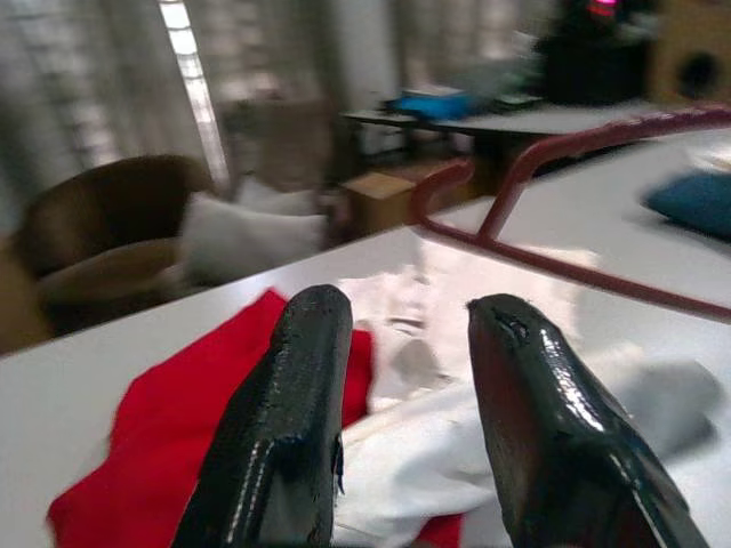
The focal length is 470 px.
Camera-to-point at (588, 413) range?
The depth is 2.4 inches.
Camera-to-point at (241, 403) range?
The depth is 2.5 inches.
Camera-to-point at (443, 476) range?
The depth is 8.6 inches.
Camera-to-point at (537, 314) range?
The depth is 3.2 inches.
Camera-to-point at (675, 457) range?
The depth is 11.6 inches.
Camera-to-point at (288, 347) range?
The depth is 2.9 inches.
